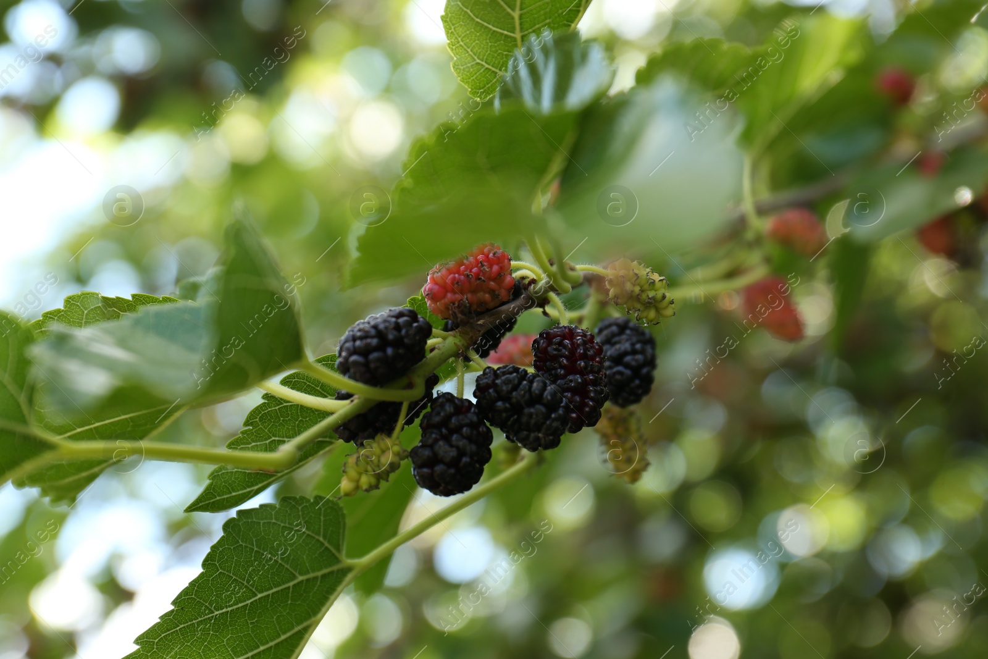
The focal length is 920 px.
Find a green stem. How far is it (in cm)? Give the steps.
Pixel: (172, 454)
Edge pixels: (46, 454), (294, 459)
Span in the image = √((294 - 46)² + (459 - 454)²) = 248 px
Actual span ≈ 4.2 cm
Distance from the camera = focal length · actual span / span in the image = 920 · 4.2 / 248 = 15.6 cm
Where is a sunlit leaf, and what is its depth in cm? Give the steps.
Pixel: (267, 440)
Edge pixels: (207, 511), (334, 355)
Span in the image = √((334 - 207)² + (511 - 355)²) = 201 px
Actual span ≈ 4.0 cm
Distance from the camera = focal length · actual span / span in the image = 920 · 4.0 / 201 = 18.3 cm
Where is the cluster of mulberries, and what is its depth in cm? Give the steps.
Pixel: (499, 390)
Edge pixels: (336, 428), (671, 312)
Span in the image = √((671 - 336)² + (428 - 312)²) = 355 px
Actual span ≈ 6.7 cm
Distance from the camera = focal length · actual span / span in the image = 920 · 6.7 / 355 = 17.4 cm
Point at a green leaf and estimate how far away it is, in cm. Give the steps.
Pixel: (173, 340)
Edge pixels: (47, 381), (291, 301)
Span in the image = √((291 - 47)² + (381 - 301)²) = 257 px
Actual span ≈ 4.0 cm
Distance from the camera = focal length · actual span / span in the image = 920 · 4.0 / 257 = 14.3 cm
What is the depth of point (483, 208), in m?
0.13
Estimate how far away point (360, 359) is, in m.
0.17
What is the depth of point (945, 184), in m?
0.27
